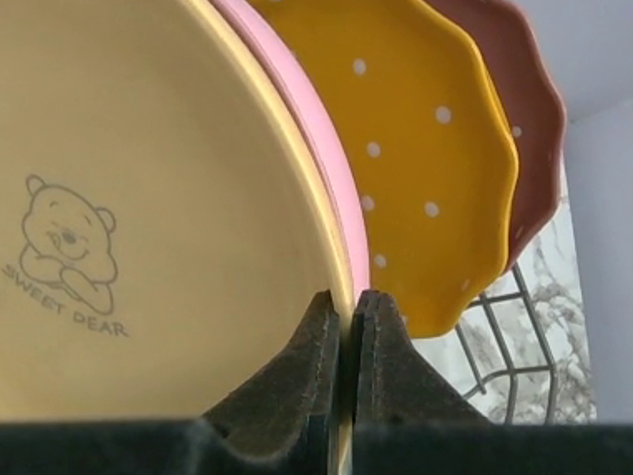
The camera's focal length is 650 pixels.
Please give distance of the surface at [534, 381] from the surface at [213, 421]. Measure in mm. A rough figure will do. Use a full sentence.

In the real scene, the surface at [534, 381] and the surface at [213, 421] are separated by 576 mm, point to point.

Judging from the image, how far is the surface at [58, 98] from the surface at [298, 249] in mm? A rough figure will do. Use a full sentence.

Measured point to point, the surface at [58, 98] and the surface at [298, 249] are 73 mm apart.

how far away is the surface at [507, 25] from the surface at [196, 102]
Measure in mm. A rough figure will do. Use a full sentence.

The direct distance between the surface at [196, 102] and the surface at [507, 25] works out to 214 mm.

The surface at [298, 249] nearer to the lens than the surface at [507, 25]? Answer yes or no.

Yes.

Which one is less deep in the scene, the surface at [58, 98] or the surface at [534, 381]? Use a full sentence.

Between the surface at [58, 98] and the surface at [534, 381], the one more in the foreground is the surface at [58, 98].

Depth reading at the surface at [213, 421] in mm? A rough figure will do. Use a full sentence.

Seen from the camera, the surface at [213, 421] lies at a depth of 82 mm.

